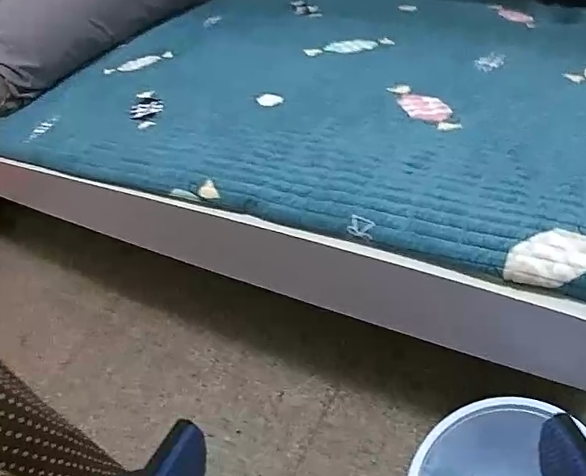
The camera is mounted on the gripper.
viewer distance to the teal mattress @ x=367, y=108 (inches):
29.3
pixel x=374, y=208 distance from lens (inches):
22.3
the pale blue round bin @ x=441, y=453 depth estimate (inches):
22.4
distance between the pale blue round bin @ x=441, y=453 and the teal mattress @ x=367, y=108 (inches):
20.1
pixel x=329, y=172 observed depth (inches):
24.9
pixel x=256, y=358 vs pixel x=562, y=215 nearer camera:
pixel x=562, y=215
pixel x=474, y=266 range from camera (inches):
19.6
